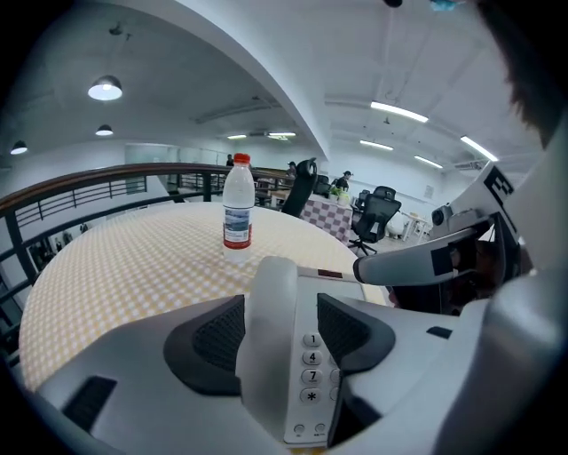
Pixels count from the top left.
(1) How wide does the hand have to open to take the bottle, in millimetres? Tell me briefly.
Solution: The estimated width of the bottle is 54 mm.
